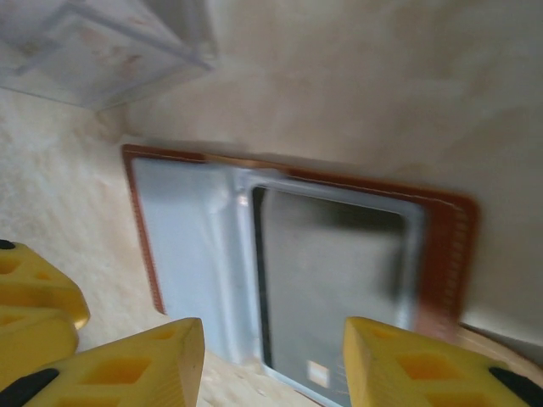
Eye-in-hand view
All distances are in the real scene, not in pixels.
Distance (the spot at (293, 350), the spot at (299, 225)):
57 mm
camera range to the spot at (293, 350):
136 mm
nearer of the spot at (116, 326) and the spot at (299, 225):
the spot at (299, 225)
